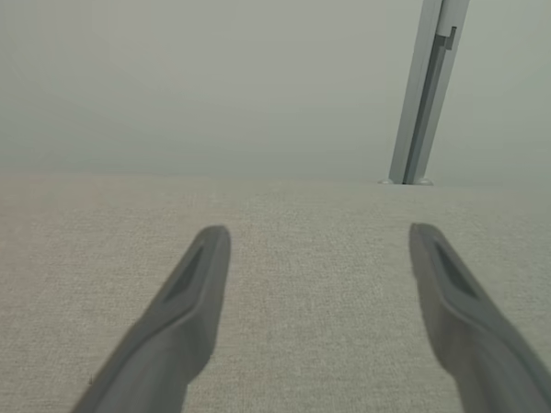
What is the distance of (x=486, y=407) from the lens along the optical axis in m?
0.064

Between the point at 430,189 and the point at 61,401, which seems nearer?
the point at 61,401

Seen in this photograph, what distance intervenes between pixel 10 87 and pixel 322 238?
21.76 inches

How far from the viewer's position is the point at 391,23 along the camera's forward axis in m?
0.655

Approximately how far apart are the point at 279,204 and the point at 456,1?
1.551ft

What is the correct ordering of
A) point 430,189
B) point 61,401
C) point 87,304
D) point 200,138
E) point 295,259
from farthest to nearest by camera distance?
point 200,138, point 430,189, point 295,259, point 87,304, point 61,401

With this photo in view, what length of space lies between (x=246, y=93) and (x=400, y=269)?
0.453 metres

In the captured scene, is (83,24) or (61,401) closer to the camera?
(61,401)

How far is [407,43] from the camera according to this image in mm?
670

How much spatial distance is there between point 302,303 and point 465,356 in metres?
0.219

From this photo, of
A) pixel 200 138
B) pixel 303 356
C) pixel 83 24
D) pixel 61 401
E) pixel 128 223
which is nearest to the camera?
pixel 61 401

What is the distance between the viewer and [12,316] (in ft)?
0.892

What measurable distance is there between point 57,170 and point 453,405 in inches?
27.02

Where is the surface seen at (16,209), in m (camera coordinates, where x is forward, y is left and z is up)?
(0.384, 0.207, -0.002)

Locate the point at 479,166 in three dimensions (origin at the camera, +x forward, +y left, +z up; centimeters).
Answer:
(78.8, -37.2, 7.3)

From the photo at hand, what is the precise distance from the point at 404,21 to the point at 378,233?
1.397ft

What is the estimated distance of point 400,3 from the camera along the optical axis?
2.101 ft

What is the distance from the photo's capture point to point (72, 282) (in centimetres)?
30.1

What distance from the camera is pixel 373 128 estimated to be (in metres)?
0.736

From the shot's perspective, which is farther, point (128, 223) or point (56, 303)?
point (128, 223)

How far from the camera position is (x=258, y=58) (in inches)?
26.43

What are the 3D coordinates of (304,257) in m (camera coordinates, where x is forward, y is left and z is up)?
(0.333, -0.022, -0.037)

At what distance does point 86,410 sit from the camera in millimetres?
65
